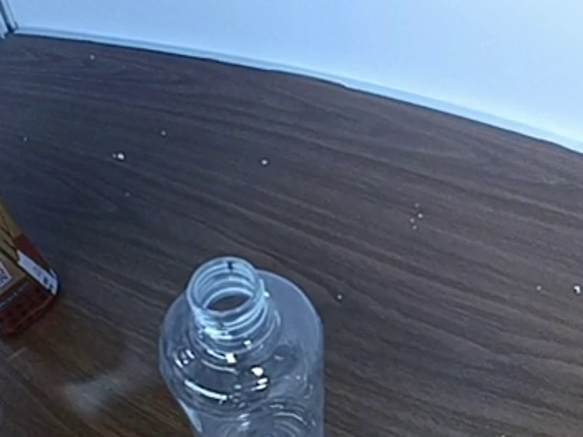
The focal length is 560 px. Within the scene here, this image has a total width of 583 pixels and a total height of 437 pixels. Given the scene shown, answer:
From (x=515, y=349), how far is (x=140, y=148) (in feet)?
1.22

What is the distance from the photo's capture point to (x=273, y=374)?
0.21 meters

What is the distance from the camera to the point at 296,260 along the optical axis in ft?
1.37

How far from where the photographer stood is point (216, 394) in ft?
0.68

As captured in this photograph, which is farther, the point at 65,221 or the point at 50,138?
the point at 50,138

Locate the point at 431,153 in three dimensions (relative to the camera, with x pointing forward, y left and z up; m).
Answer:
(0.490, -0.124, 0.058)

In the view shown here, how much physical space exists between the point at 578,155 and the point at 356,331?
285 millimetres

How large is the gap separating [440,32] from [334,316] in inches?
11.51

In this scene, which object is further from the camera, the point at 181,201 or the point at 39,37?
the point at 39,37

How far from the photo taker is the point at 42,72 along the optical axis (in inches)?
25.26

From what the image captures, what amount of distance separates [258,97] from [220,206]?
0.15 metres

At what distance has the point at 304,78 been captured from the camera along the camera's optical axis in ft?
1.89

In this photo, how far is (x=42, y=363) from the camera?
36.8 cm

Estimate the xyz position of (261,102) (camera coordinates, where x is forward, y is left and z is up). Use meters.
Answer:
(0.553, 0.029, 0.115)

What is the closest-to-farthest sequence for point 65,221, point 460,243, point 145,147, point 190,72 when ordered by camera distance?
point 460,243 < point 65,221 < point 145,147 < point 190,72

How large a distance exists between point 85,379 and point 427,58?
418 mm

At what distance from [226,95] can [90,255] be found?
22.4 centimetres

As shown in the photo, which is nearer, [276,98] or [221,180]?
[221,180]

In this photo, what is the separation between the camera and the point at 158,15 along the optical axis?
2.097ft

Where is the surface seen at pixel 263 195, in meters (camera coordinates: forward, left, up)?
(0.466, 0.023, 0.019)

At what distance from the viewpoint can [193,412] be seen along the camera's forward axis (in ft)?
0.71

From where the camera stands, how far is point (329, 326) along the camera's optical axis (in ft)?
1.24

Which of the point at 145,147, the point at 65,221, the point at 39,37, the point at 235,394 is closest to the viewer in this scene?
the point at 235,394
